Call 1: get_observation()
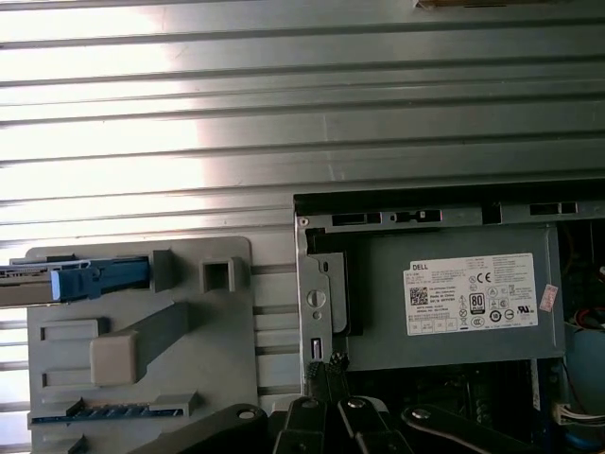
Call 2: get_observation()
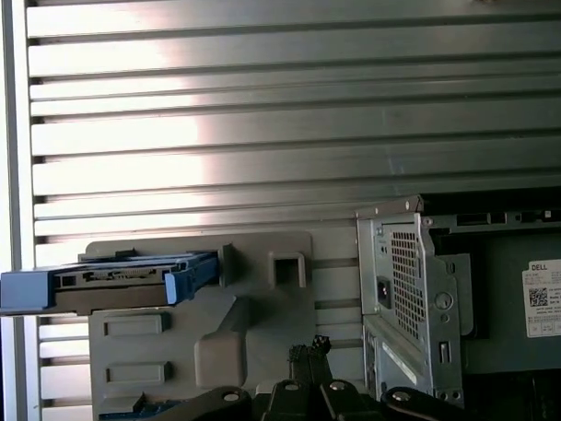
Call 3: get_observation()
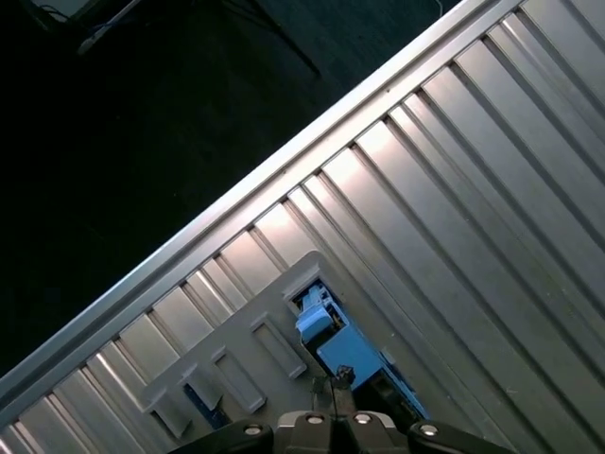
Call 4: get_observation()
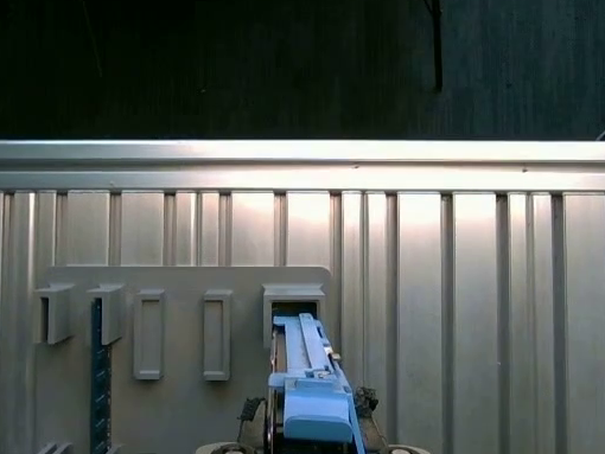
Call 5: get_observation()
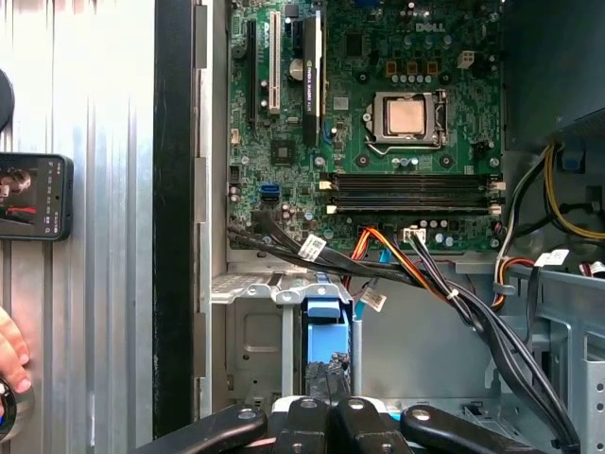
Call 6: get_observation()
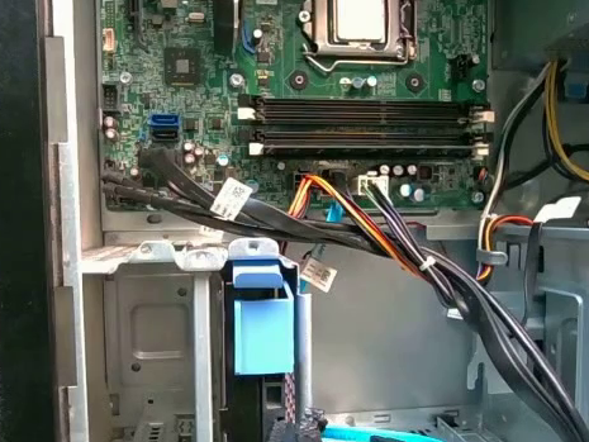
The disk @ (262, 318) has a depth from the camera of 17.2 cm.
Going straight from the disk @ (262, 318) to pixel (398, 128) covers 19.0 cm.
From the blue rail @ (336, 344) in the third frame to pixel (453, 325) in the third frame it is 18.9 cm.
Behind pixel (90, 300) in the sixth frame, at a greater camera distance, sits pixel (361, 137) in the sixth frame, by 4.2 cm.
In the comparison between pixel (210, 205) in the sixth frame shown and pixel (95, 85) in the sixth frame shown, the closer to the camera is pixel (210, 205) in the sixth frame shown.
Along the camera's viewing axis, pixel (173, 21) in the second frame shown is 36.8 cm out.
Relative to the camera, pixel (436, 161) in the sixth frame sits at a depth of 33.2 cm.
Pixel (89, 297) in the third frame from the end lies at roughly 29.7 cm from the camera.
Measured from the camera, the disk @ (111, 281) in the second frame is 20.3 cm away.
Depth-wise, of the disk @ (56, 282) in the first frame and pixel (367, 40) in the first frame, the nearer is the disk @ (56, 282) in the first frame.
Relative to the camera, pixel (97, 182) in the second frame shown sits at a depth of 36.1 cm.
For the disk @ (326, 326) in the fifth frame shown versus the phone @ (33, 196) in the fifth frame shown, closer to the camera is the disk.
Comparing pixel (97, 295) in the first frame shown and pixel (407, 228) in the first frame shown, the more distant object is pixel (97, 295) in the first frame shown.
